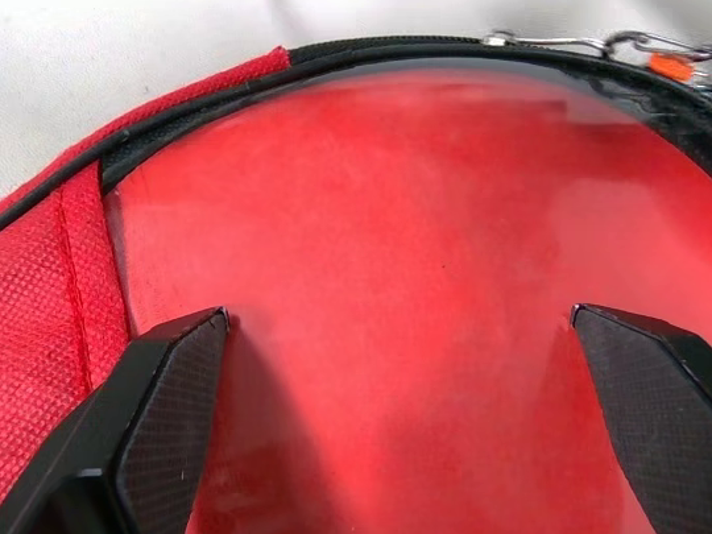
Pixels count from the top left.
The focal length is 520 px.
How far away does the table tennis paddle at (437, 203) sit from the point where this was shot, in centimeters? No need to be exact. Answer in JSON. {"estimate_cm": 12}
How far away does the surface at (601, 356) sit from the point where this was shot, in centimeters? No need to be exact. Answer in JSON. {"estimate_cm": 9}
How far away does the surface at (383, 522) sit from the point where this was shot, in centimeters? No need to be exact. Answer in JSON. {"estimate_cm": 9}
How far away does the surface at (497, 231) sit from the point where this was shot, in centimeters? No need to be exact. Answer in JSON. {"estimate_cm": 11}
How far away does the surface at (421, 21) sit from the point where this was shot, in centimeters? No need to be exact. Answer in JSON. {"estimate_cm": 16}
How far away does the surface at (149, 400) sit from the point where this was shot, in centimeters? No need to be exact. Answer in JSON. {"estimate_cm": 7}
